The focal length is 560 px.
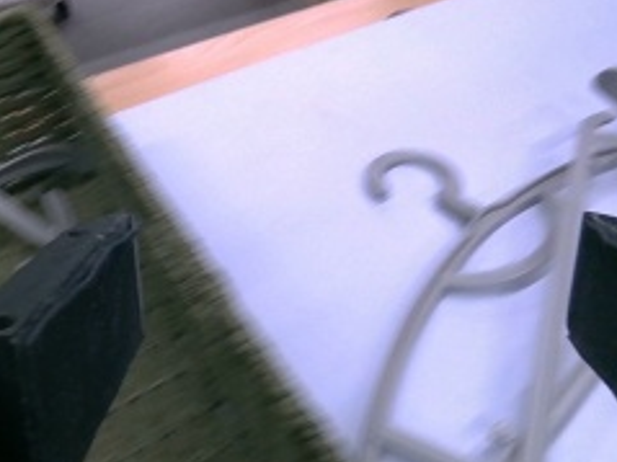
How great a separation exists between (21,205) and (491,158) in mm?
322

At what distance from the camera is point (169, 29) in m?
1.64

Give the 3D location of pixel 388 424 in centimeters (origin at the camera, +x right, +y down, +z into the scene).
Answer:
(3.8, 9.2, 27.0)

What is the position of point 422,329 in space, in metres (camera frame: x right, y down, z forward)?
(0.061, 0.053, 0.306)

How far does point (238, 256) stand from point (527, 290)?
0.17m

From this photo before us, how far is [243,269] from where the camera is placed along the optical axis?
1.082 ft

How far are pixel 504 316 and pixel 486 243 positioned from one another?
5.3 cm

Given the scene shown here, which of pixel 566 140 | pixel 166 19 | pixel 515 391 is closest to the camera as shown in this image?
pixel 515 391

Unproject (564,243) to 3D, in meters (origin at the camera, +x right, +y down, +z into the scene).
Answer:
(0.155, 0.008, 0.344)

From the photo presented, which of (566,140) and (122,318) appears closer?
(122,318)

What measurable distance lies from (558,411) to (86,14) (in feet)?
5.91

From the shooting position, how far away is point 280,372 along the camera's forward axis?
157 millimetres

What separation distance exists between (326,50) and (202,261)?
0.37 m

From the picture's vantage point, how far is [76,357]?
7.3 cm

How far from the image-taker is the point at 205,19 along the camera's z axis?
1698 mm

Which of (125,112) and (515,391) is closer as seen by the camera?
(515,391)

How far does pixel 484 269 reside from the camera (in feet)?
1.10

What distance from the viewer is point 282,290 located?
1.053ft

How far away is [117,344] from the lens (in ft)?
0.28

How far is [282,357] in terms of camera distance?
0.29m

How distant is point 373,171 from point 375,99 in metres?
0.09

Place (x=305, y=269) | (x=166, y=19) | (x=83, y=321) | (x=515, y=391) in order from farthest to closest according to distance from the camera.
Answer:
(x=166, y=19) > (x=305, y=269) > (x=515, y=391) > (x=83, y=321)

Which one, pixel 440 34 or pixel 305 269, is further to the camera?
pixel 440 34
